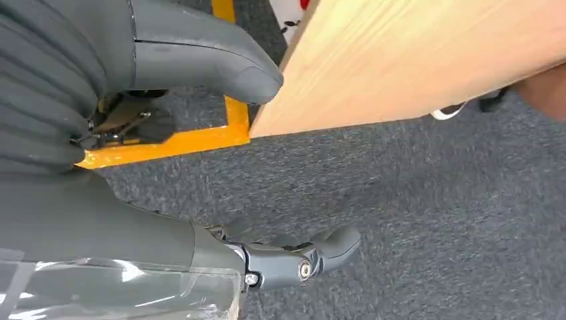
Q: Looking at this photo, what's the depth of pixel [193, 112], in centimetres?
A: Its depth is about 78.7 centimetres.
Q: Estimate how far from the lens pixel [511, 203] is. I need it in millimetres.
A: About 983 millimetres from the camera.
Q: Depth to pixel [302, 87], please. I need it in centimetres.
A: 45.1 centimetres or so.
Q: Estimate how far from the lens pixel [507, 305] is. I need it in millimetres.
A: I'd estimate 938 millimetres.
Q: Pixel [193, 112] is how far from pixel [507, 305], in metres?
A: ~1.164 metres
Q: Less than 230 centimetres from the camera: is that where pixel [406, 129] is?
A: Yep.
